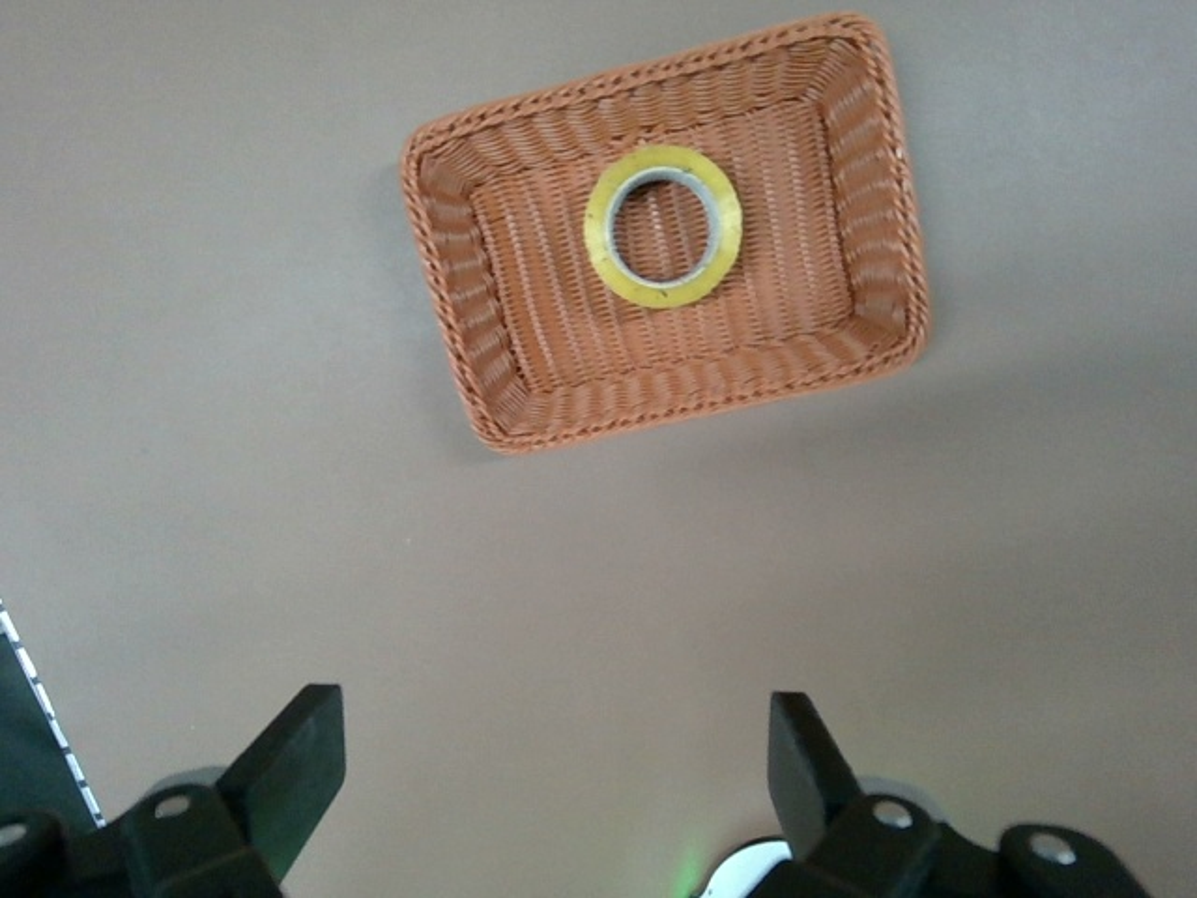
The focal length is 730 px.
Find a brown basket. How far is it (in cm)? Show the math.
Pixel: (792, 103)
Opposite edges: (434, 300), (909, 181)
Size in the image = sqrt((909 - 434)^2 + (300 - 181)^2) = 490 px
Actual size: about 34.5 cm
Depth = focal length * actual size / size in the image = 730 * 34.5 / 490 = 51.4 cm
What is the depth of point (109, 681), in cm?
69.4
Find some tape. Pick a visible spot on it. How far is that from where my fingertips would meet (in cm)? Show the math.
Where the fingertips would meet: pixel (558, 731), depth: about 16.4 cm
Tape: pixel (683, 167), depth: about 50.3 cm
Forward = object depth - fingertip depth = 50.3 - 16.4 = 33.9 cm
Right of the fingertips: about 6.5 cm
Down from the fingertips: about -26.4 cm
Total distance = sqrt(forward^2 + right^2 + down^2) = sqrt(33.9^2 + 6.5^2 + (-26.4)^2) = 43.5 cm
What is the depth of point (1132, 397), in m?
0.579
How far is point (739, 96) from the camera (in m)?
0.528
